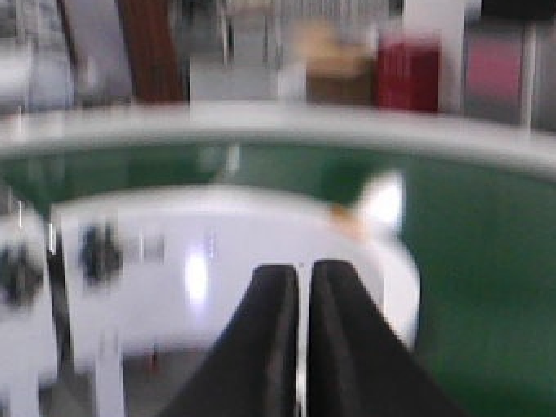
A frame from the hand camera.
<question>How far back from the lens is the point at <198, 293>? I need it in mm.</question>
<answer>about 1209 mm</answer>
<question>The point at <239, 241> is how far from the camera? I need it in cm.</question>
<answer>about 117.9 cm</answer>
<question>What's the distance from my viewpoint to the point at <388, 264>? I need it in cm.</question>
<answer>about 96.5 cm</answer>
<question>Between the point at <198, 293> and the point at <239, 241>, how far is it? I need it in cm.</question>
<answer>about 10.2 cm</answer>
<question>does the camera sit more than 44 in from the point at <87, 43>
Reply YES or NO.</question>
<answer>YES</answer>
